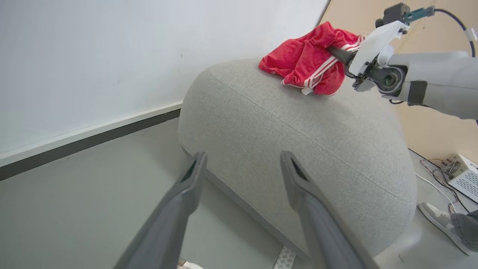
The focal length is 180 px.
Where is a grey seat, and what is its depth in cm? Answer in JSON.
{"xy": [298, 127], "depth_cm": 35.2}
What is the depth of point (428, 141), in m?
1.339
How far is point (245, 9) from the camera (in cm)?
72.0
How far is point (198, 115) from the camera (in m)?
0.439
